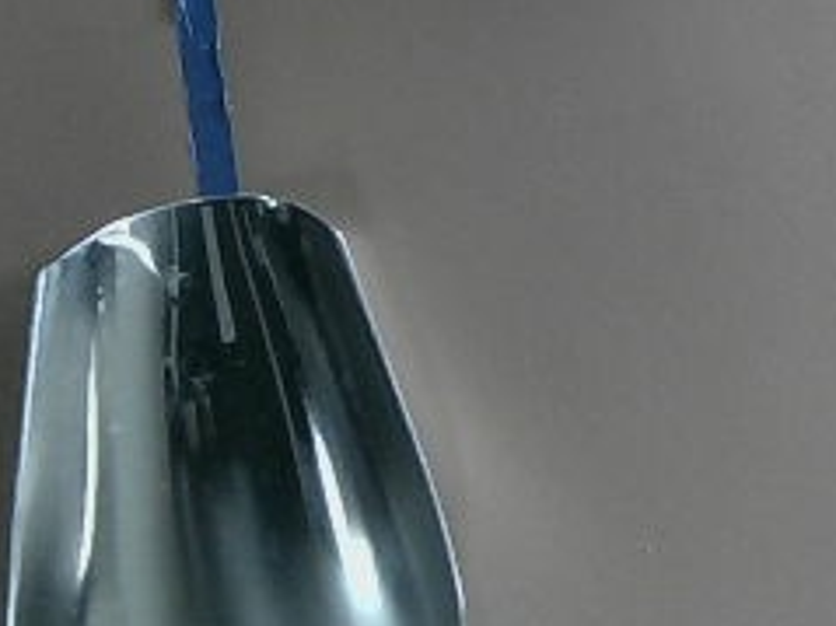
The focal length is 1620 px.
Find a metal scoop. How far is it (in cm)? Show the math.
Pixel: (232, 596)
Endpoints: (12, 598), (459, 598)
Span in pixels = 459 − 12 = 447 px
Real span ≈ 9.6 cm
Depth = focal length × real span ÷ span in pixels = 1620 × 9.6 ÷ 447 = 34.8 cm
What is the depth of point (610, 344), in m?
0.38
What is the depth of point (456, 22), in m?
0.38
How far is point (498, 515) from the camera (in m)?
0.38
